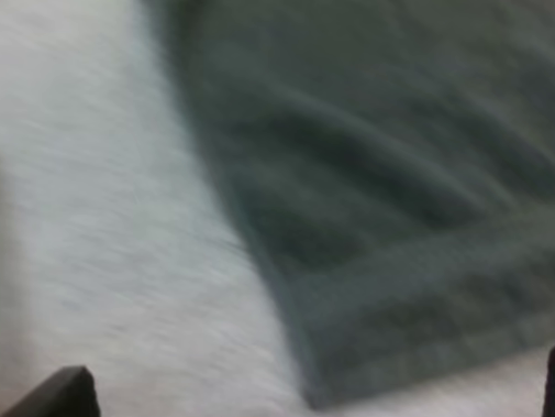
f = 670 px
(1) How far does the camera sit from the spot at pixel column 196, row 31? Use a full sentence.
Solution: The scene depth at the spot at pixel column 196, row 31 is 35.9 cm.
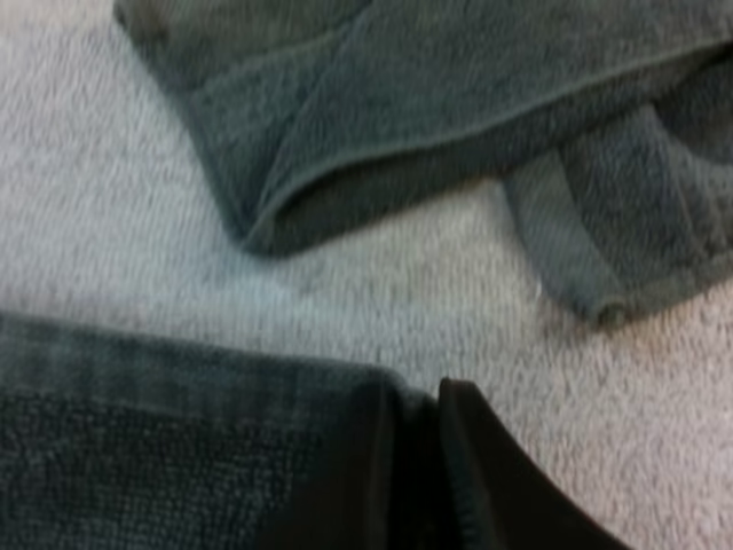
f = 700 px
(2) How far does the camera sit from the spot at pixel column 367, row 130? Use a full sentence.
Solution: The scene depth at the spot at pixel column 367, row 130 is 19.6 cm.
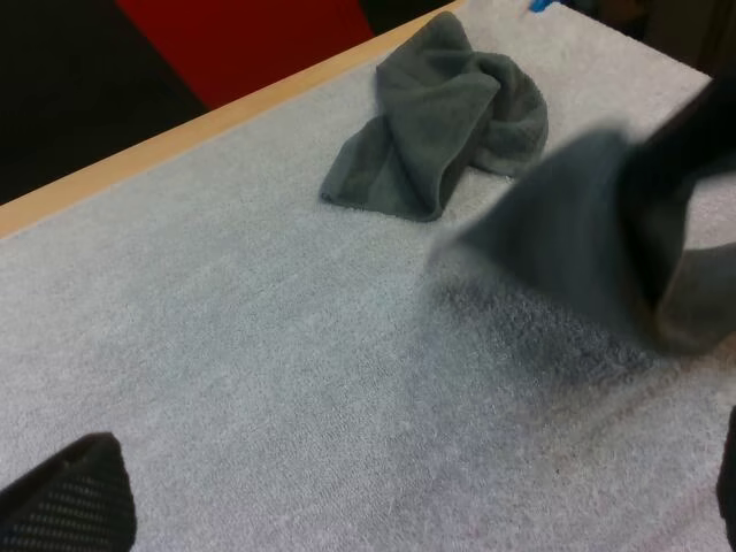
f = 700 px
(3) How far does the camera sit from the spot at pixel column 48, row 445? Use a full sentence.
Solution: The scene depth at the spot at pixel column 48, row 445 is 45.2 cm.
